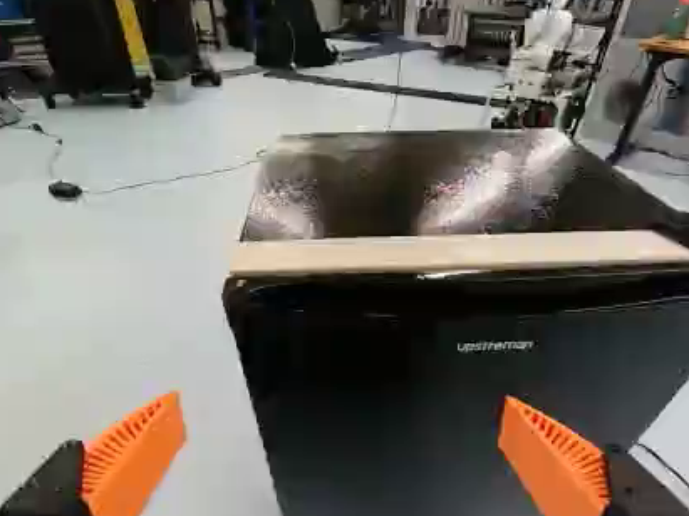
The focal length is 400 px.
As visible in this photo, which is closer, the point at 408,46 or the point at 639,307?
the point at 639,307

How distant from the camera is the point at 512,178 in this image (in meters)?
0.531

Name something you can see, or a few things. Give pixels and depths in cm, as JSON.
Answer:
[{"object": "fridge", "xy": [406, 417], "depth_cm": 41.6}, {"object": "pale strip", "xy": [465, 252], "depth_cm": 38.1}]

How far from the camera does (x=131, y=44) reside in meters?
4.408

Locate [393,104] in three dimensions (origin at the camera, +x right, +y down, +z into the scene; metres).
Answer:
(0.477, -1.471, 4.179)

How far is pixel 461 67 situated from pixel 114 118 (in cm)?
420.5

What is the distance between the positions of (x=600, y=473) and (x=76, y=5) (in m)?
4.571

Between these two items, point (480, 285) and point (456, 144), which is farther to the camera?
point (456, 144)

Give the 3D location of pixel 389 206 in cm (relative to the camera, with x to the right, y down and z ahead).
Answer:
(5.1, -5.5, 46.4)

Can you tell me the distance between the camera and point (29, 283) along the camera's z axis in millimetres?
1651

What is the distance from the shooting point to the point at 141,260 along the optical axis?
1802 mm

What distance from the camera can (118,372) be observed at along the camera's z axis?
1.242m

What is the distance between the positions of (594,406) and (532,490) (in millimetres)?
356

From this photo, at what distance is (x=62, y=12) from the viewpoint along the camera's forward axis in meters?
3.534

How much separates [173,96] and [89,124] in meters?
0.836

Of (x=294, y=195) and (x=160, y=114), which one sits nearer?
(x=294, y=195)

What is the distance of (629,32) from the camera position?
278.0cm

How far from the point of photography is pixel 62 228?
204.5 centimetres
